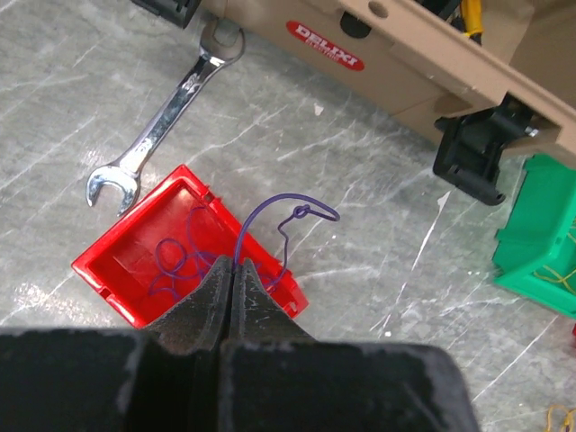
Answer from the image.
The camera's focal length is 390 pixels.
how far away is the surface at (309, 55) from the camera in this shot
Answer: 37.6 centimeters.
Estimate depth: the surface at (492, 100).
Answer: 26.7 centimeters.
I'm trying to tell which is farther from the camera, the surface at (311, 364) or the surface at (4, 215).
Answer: The surface at (4, 215).
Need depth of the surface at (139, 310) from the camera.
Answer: 31.3 centimeters.
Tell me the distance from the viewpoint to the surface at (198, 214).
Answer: 38.5 centimeters.
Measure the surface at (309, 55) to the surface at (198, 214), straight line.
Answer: 18.8 centimeters.
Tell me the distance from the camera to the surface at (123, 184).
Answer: 36.5 centimeters.
